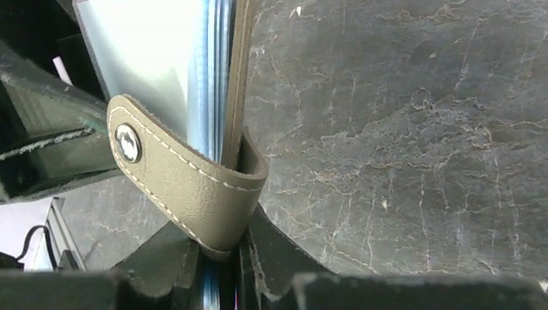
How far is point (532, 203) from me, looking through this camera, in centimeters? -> 16.8 cm, roughly.
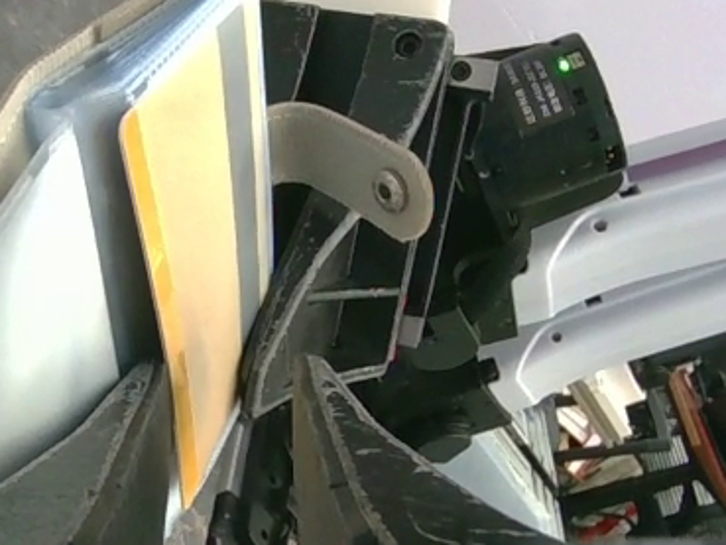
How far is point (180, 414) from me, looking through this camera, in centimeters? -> 14.4 cm, roughly.
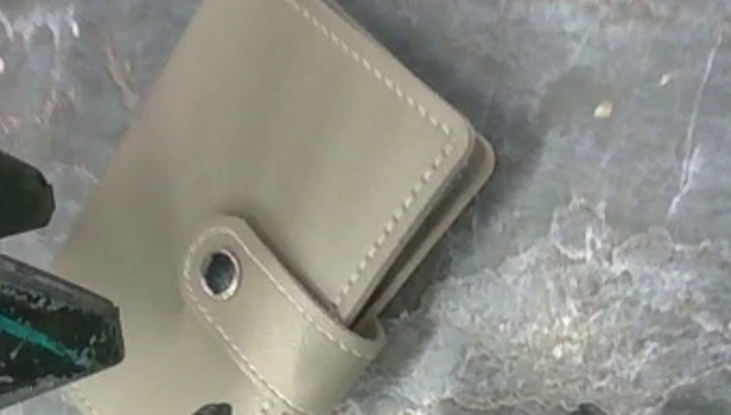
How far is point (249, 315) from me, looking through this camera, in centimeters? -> 17.8 cm, roughly.
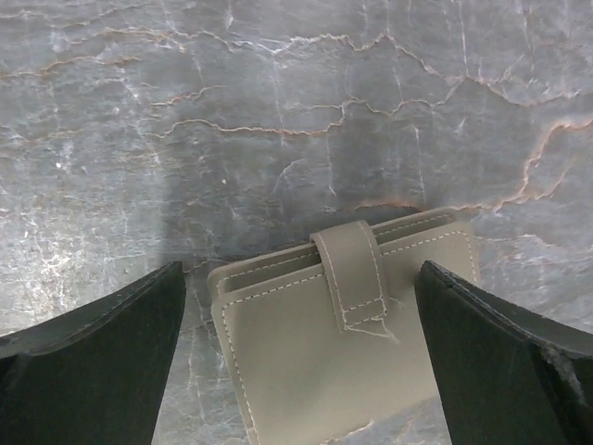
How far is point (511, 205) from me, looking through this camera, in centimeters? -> 18.0 cm, roughly.
